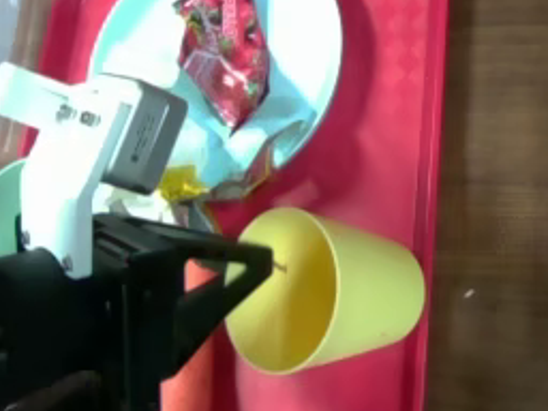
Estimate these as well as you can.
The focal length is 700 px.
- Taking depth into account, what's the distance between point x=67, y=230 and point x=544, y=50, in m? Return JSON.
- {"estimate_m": 0.272}
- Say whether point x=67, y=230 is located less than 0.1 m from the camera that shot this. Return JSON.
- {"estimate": false}
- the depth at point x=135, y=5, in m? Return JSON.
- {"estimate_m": 0.494}
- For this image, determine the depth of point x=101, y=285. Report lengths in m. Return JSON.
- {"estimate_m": 0.271}
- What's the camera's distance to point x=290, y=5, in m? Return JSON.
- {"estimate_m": 0.451}
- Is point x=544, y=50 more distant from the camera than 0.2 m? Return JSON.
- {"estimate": true}
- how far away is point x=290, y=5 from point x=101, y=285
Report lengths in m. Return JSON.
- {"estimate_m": 0.251}
